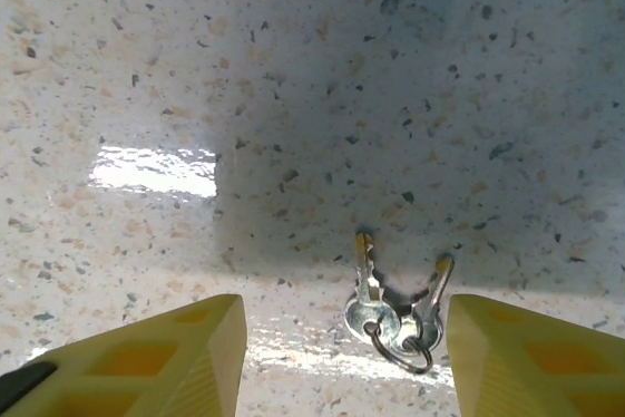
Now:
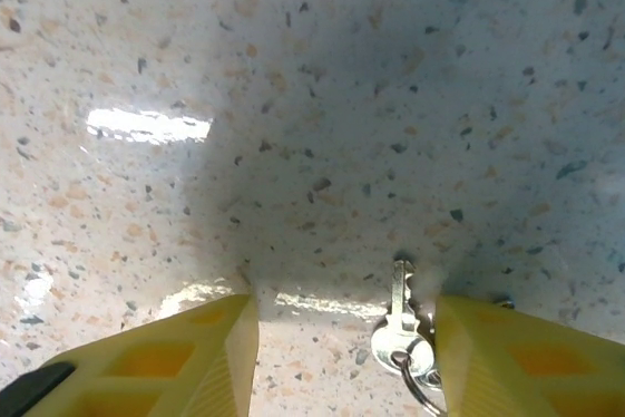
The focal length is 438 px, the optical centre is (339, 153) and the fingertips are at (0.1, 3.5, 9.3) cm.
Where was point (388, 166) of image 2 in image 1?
[345, 156]
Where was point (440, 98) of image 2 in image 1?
[382, 95]
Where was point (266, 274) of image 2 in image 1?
[248, 260]
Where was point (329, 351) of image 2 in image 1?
[309, 333]
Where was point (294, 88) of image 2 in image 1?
[261, 93]
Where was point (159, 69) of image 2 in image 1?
[150, 83]
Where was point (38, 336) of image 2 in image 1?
[49, 331]
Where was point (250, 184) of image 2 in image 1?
[229, 178]
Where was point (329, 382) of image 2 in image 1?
[312, 363]
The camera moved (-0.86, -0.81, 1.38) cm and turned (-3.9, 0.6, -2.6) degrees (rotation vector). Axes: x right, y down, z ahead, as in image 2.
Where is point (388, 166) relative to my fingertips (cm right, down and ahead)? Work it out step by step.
Match in image 1: (345, 156)
Lens distortion: small
Corrected for the turn = (345, 156) rotated by (3.9, -0.6, 2.6) degrees = (341, 126)
Parallax in x = 341 - 388 = -47 px
Pixels from centre = 341 - 339 = 2 px
Depth = (focal length · move right - pixels from centre · move ahead) / parallax = (438 · (-0.86) - 2 · 1.38) / (-47) = (-376.68 - 2.76) / (-47) = -379.44 / (-47) = 8.1 cm
Right of the camera = (x - centre x) · depth / focal length = (388 - 339) · 8.1 / 438 = 0.9 cm
Down from the camera = (y - centre y) · depth / focal length = (166 - 153) · 8.1 / 438 = 0.2 cm
From the fingertips = (right, down, depth) - fingertips = (0.9, 0.2, 8.1) - (0.1, 3.5, 9.3) = (0.8, -3.3, -1.2) cm
Between the fingers? no
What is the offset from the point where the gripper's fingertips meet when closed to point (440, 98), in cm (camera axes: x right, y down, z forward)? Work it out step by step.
Match in image 1: (382, 95)
Lens distortion: small
Corrected for the turn = (382, 95) rotated by (3.9, -0.6, 2.6) degrees = (381, 66)
Parallax in x = 381 - 440 = -59 px
Pixels from centre = 381 - 339 = 42 px
Depth = (focal length · move right - pixels from centre · move ahead) / parallax = (438 · (-0.86) - 42 · 1.38) / (-59) = (-376.68 - 57.96) / (-59) = -434.64 / (-59) = 7.4 cm
Right of the camera = (x - centre x) · depth / focal length = (440 - 339) · 7.4 / 438 = 1.7 cm
Down from the camera = (y - centre y) · depth / focal length = (98 - 153) · 7.4 / 438 = -0.9 cm
From the fingertips = (right, down, depth) - fingertips = (1.7, -0.9, 7.4) - (0.1, 3.5, 9.3) = (1.6, -4.4, -1.9) cm
Between the fingers? no
